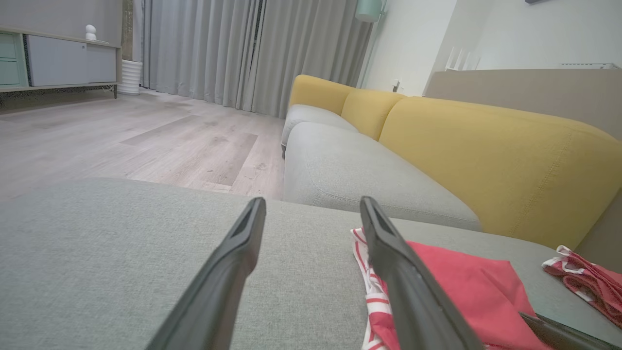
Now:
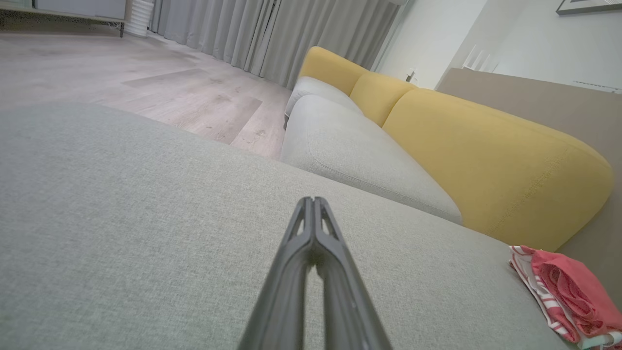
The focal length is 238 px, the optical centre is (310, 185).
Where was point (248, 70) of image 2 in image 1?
[239, 107]
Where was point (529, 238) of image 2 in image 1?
[554, 231]
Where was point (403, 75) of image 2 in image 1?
[389, 87]
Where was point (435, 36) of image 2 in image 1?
[413, 45]
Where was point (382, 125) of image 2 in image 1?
[378, 139]
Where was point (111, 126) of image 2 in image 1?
[111, 201]
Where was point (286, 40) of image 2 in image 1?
[271, 74]
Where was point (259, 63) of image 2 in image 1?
[249, 100]
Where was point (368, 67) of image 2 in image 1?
[354, 85]
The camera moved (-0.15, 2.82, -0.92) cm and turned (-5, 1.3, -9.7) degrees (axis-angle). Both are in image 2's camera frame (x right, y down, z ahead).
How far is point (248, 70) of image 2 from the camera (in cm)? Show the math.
Match in image 1: (239, 107)
Lens distortion: small
Without the rotation = (239, 107) rotated by (5, -1.3, 9.7) degrees = (247, 71)
Shift in x = 247 - 248 = -1 px, too small to triangulate
Depth ≈ 332.7 cm
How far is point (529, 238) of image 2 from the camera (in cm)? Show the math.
Match in image 1: (554, 231)
Lens distortion: too large to triangulate
Depth ≈ 69.0 cm
